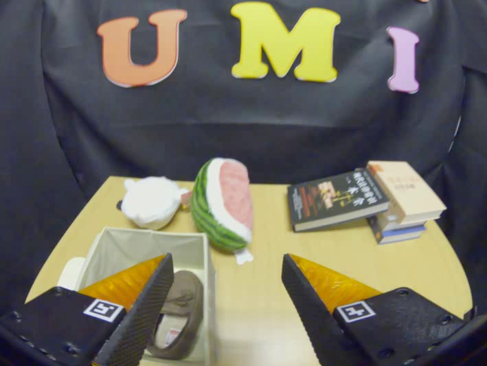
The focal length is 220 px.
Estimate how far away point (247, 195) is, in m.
0.537
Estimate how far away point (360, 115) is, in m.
0.725
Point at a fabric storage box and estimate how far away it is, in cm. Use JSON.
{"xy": [125, 246], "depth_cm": 35.9}
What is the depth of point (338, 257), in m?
0.443
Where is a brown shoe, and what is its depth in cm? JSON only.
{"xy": [174, 315], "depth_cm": 29.8}
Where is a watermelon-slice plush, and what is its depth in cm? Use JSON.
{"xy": [220, 193], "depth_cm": 48.7}
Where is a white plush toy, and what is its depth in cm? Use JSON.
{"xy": [152, 198], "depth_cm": 51.0}
